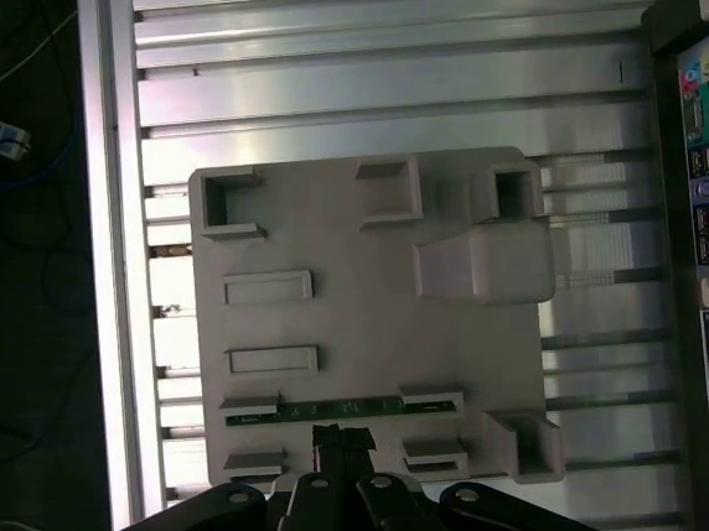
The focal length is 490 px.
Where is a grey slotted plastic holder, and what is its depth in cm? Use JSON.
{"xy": [350, 316], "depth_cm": 31.3}
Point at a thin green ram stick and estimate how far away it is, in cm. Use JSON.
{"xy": [343, 410], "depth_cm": 30.5}
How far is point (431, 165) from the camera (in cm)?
31.6
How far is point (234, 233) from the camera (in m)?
0.281
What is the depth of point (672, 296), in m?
0.302
